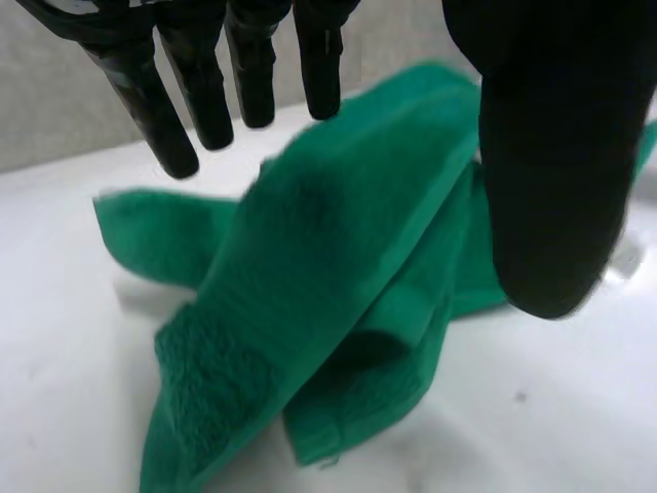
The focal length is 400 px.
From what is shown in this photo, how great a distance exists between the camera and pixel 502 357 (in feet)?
1.084

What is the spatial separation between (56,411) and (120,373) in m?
0.047

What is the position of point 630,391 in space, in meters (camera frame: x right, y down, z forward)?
(0.234, 0.110, 0.310)

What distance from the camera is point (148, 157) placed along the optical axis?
60.9 cm

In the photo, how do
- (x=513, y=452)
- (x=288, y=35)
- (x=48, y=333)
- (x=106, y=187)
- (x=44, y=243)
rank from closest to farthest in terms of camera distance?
(x=513, y=452) → (x=48, y=333) → (x=44, y=243) → (x=106, y=187) → (x=288, y=35)

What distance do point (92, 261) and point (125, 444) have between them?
0.693 ft

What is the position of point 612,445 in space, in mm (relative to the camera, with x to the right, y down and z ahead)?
(196, 136, 277)

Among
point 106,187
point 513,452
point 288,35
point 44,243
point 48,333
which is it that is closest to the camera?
point 513,452

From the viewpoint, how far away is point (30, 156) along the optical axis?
58.9 centimetres

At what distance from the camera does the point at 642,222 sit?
474 millimetres

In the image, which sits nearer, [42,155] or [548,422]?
[548,422]

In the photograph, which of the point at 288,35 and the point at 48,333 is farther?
the point at 288,35

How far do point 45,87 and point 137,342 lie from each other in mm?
455

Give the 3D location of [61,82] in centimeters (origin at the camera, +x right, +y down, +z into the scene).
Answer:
(-38.8, -24.2, 57.7)

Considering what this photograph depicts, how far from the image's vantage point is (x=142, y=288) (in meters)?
0.389

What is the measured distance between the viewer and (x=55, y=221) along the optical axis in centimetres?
46.7

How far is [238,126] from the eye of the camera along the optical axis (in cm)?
69.6

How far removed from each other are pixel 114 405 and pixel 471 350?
0.928 ft

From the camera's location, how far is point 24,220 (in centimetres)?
46.9

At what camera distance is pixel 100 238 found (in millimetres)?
444

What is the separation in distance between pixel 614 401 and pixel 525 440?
0.283ft

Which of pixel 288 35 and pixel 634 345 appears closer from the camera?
pixel 634 345

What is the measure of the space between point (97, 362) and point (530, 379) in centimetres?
34.7
